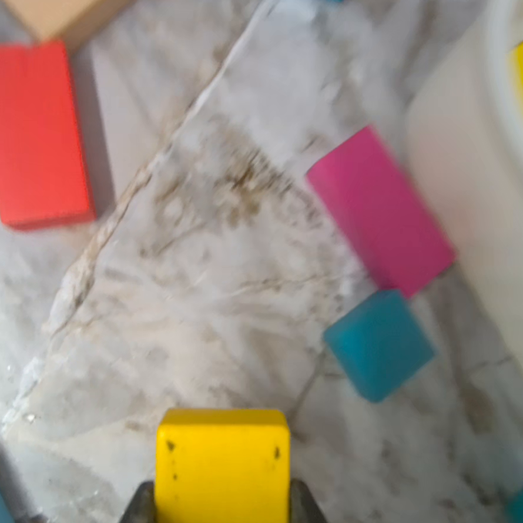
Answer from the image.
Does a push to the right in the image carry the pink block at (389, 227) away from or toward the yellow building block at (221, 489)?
Away from.

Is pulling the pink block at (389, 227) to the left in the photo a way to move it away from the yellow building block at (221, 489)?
No.

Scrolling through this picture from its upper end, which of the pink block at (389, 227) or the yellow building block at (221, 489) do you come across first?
The pink block.

